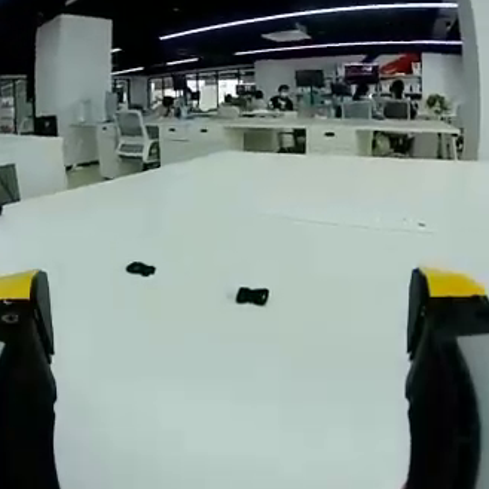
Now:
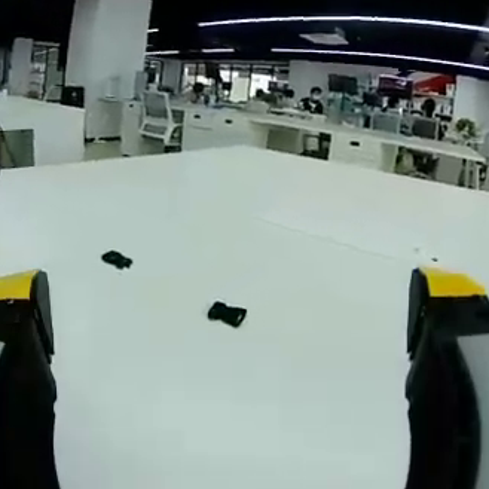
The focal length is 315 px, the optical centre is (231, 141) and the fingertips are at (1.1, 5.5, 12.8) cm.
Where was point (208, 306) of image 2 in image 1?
[235, 293]
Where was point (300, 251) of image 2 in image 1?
[303, 236]
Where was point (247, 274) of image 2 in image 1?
[261, 259]
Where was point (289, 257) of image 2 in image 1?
[294, 243]
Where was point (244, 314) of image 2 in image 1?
[267, 294]
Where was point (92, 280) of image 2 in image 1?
[123, 290]
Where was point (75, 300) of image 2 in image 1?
[113, 310]
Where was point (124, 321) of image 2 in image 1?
[163, 319]
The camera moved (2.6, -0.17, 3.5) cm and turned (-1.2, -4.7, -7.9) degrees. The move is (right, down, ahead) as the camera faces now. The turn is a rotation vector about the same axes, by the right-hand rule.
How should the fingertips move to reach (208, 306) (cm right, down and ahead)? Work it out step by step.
Same point in image 1: (235, 293)
Lens distortion: significant, but it mostly cancels in the depth
Corrected for the turn = (235, 293) rotated by (1.2, 4.7, 7.9) degrees = (240, 286)
Disparity in x = 240 − 208 = 32 px
Pixels from centre = 240 − 231 = 9 px
Depth = (focal length × move right − pixels from centre × move ahead) / disparity = (315 × 2.6 − 9 × 3.5) / 32 = (819 − 31.5) / 32 = 787.5 / 32 = 24.6 cm
Right of the camera ≈ -1.9 cm
Down from the camera ≈ 14.4 cm
From the fingertips = (right, down, depth) − fingertips = (-1.9, 14.4, 24.6) − (1.1, 5.5, 12.8) = (-3.0, 8.9, 11.8) cm
Between the fingers? no
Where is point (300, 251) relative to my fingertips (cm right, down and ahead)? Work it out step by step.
Same point in image 1: (303, 236)
Lens distortion: too large to triangulate
Estimated depth ≈ 36.3 cm
Right of the camera ≈ 8.6 cm
Down from the camera ≈ 13.6 cm
From the fingertips = (right, down, depth) − fingertips = (8.6, 13.6, 36.3) − (1.1, 5.5, 12.8) = (7.5, 8.1, 23.5) cm
Between the fingers? no
